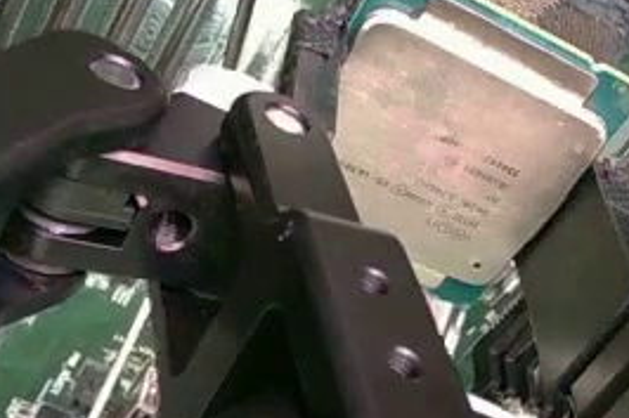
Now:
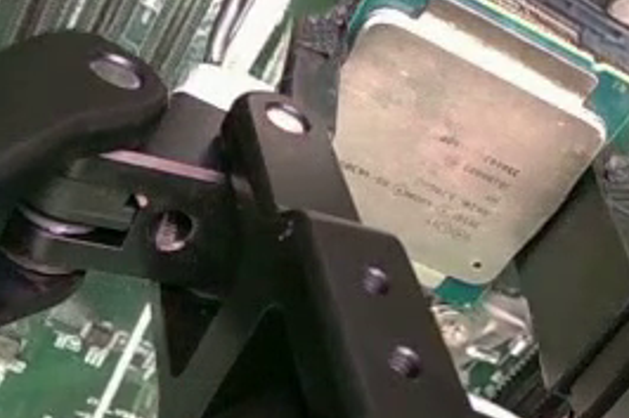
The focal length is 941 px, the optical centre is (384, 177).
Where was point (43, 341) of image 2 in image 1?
hidden
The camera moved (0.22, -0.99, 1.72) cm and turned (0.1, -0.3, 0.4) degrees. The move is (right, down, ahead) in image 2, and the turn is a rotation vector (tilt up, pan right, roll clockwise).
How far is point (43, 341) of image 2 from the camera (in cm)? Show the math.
Match in image 1: hidden, so can't triangulate
Depth ≈ 19.1 cm
